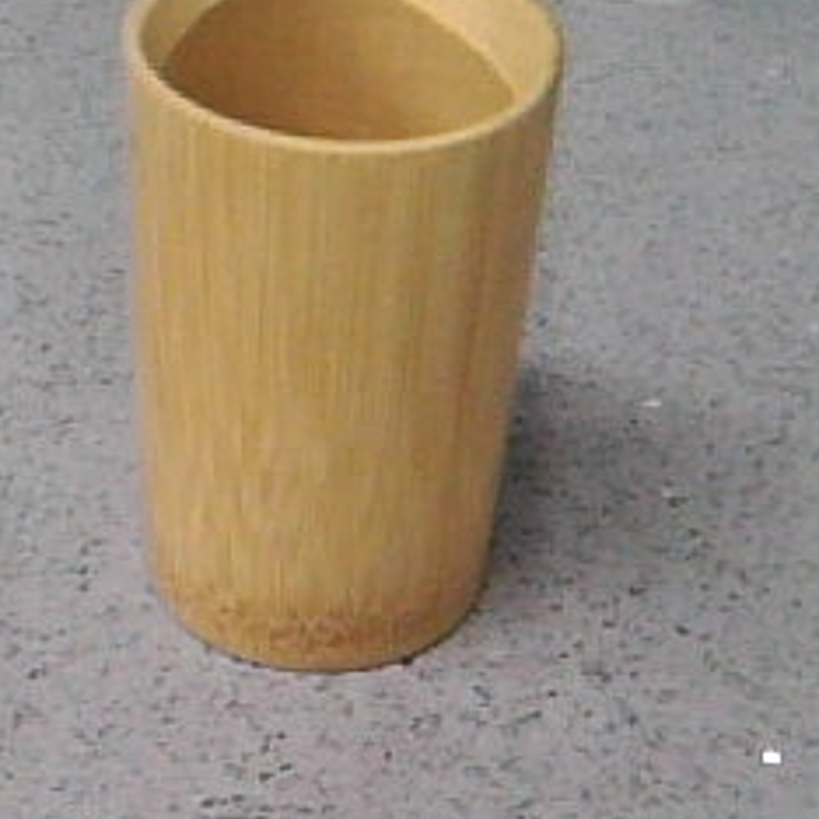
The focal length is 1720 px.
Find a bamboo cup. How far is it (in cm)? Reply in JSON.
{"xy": [344, 103], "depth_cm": 35.0}
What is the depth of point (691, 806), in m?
0.34
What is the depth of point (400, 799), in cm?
33.8
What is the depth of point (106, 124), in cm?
53.5
